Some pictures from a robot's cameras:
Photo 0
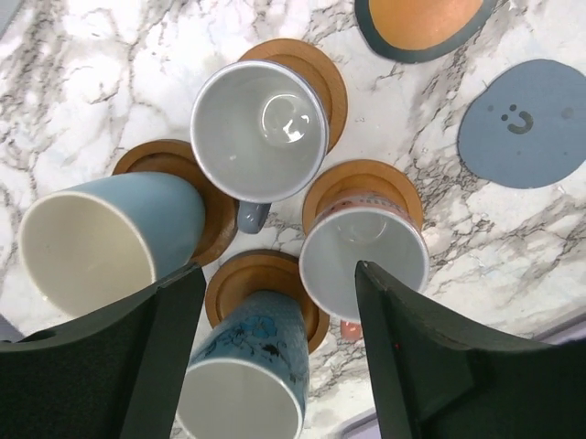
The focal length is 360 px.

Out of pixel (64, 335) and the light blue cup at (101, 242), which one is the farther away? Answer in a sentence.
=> The light blue cup at (101, 242) is further away.
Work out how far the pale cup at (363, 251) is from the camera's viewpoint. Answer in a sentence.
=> Its depth is about 26.6 centimeters.
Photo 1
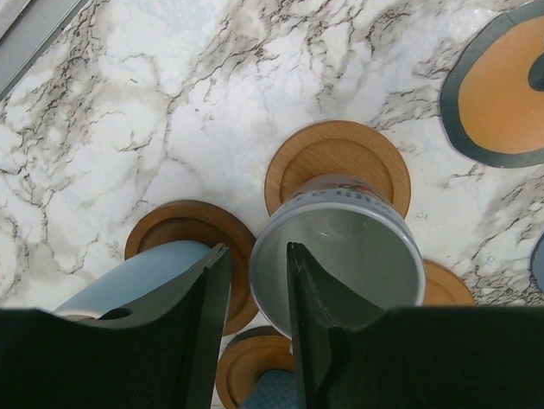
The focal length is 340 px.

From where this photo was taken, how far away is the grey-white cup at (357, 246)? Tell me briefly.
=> Roughly 19.7 centimeters.
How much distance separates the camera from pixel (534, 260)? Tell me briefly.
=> Close to 20.3 centimeters.
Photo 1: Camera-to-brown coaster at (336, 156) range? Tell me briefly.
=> Depth: 20.6 centimeters.
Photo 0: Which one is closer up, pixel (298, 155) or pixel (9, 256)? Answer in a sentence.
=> Pixel (298, 155) is the nearer one.
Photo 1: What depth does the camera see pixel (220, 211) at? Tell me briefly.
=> About 23.4 centimeters from the camera.
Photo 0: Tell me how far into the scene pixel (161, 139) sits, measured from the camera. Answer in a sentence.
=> I'd say 27.8 centimeters.
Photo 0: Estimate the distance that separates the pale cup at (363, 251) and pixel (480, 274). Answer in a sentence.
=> That's roughly 9.7 centimeters.
